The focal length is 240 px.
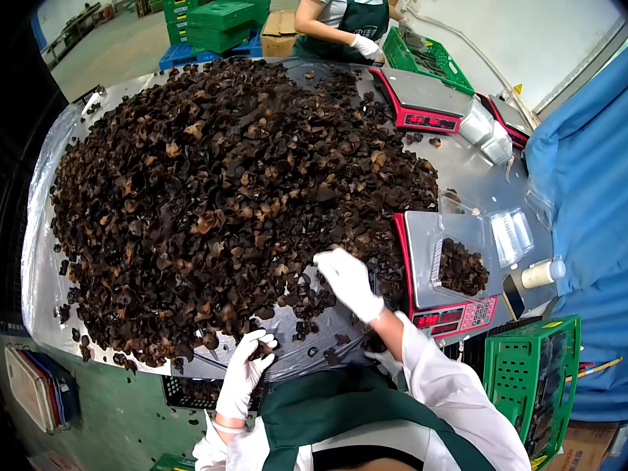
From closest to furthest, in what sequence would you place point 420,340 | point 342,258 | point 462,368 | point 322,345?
1. point 462,368
2. point 420,340
3. point 342,258
4. point 322,345

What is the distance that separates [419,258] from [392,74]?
686 mm

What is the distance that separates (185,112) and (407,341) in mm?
621

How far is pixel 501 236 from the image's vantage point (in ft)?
2.021

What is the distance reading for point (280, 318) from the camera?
516mm

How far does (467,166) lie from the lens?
2.526ft

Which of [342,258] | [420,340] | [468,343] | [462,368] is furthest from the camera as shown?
[468,343]

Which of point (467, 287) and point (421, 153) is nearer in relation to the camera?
point (467, 287)

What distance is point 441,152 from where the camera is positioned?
2.469ft

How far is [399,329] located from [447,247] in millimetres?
224

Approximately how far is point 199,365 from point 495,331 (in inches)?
33.79

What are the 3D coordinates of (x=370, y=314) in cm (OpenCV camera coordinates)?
(9.7, 13.8, 39.7)

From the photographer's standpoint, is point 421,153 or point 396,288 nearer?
point 396,288

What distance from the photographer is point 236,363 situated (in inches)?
15.59

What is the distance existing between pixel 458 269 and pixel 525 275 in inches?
20.01

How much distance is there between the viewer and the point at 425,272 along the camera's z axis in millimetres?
478

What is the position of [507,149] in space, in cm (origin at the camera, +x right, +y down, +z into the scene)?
(86.3, -39.8, 77.6)

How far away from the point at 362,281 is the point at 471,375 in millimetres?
261

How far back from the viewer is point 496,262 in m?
0.505

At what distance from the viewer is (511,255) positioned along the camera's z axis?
623 millimetres

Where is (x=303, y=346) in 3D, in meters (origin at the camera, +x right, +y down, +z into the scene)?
(-0.026, 0.245, 0.498)

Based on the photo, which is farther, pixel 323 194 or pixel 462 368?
pixel 323 194

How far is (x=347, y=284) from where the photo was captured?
16.61 inches
